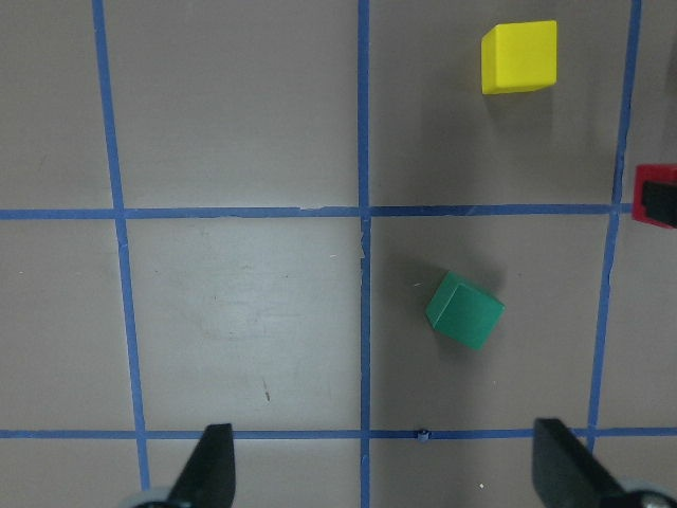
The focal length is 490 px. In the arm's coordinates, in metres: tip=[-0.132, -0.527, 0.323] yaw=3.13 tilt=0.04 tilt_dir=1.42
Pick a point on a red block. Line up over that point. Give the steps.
Red block: at (657, 175)
Going straight down, the gripper lands at: (358, 262)
Gap right in the image ≈ 0.246 m
Gap up in the image ≈ 0.079 m
Image right, in the arm's axes = (cos(yaw), sin(yaw)) = (cos(3.13), sin(3.13)) = (-1.000, 0.012)
Image up, in the arm's axes = (-sin(yaw), cos(yaw)) = (-0.012, -1.000)
Move = gap right · image right + gap up · image up = 0.246 · (-1.000, 0.012) + 0.079 · (-0.012, -1.000) = (-0.247, -0.076) m
Goal = tip + move = (-0.132, -0.527) + (-0.247, -0.076) = (-0.379, -0.603) m
Length of the move = √((-0.247)² + (-0.076)²) = 0.258 m
Lined up already (within 0.02 m)? 0.258 ≥ 0.02, so no
